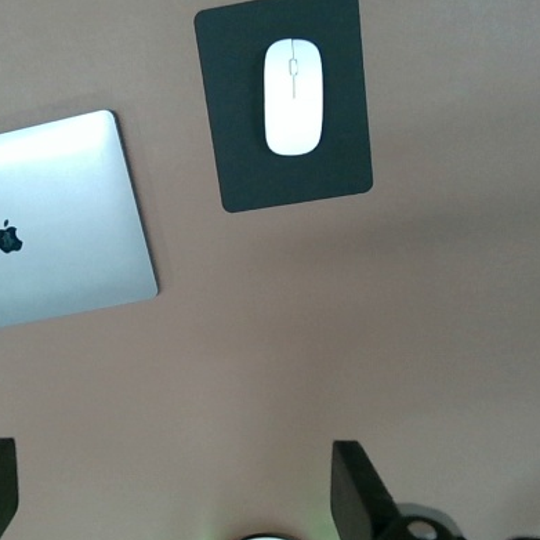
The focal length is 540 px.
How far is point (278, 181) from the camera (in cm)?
58.2
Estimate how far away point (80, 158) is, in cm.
57.1
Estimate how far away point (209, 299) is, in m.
0.624
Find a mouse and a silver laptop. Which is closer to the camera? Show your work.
Mouse: pixel (293, 62), depth ≈ 52.7 cm
Silver laptop: pixel (11, 228), depth ≈ 59.6 cm
Comparison: 52.7 < 59.6
Closer: mouse
